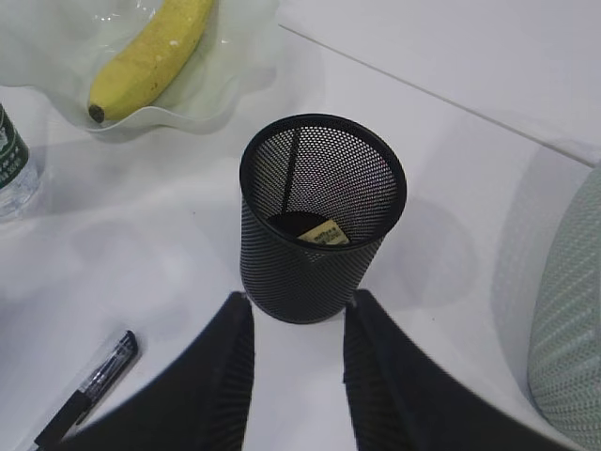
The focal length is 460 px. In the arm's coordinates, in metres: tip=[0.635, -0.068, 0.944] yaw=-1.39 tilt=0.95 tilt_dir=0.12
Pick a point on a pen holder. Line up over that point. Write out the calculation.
Pen holder: pixel (319, 216)
Where the gripper would land: (269, 395)
Error right in the picture ≈ 0.033 m
Error up in the picture ≈ 0.116 m
Picture right, in the arm's axes = (cos(yaw), sin(yaw)) = (cos(-1.39), sin(-1.39)) = (0.180, -0.984)
Picture up, in the arm's axes = (-sin(yaw), cos(yaw)) = (0.984, 0.180)
Move = error right * picture right + error up * picture up = 0.033 * (0.180, -0.984) + 0.116 * (0.984, 0.180) = (0.120, -0.012) m
Goal = tip + move = (0.635, -0.068) + (0.120, -0.012) = (0.755, -0.080) m
Length of the move = sqrt(0.120^2 + (-0.012)^2) = 0.121 m
Lined up before the move (within 0.02 m)? 0.121 >= 0.02, so no
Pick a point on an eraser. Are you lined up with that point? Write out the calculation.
Eraser: pixel (326, 236)
Where the gripper would land: (269, 395)
Error right in the picture ≈ 0.036 m
Error up in the picture ≈ 0.097 m
Picture right, in the arm's axes = (cos(yaw), sin(yaw)) = (cos(-1.39), sin(-1.39)) = (0.180, -0.984)
Picture up, in the arm's axes = (-sin(yaw), cos(yaw)) = (0.984, 0.180)
Move = error right * picture right + error up * picture up = 0.036 * (0.180, -0.984) + 0.097 * (0.984, 0.180) = (0.102, -0.018) m
Goal = tip + move = (0.635, -0.068) + (0.102, -0.018) = (0.737, -0.086) m
Length of the move = sqrt(0.102^2 + (-0.018)^2) = 0.104 m
Lined up (within 0.02 m)? 0.104 >= 0.02, so no
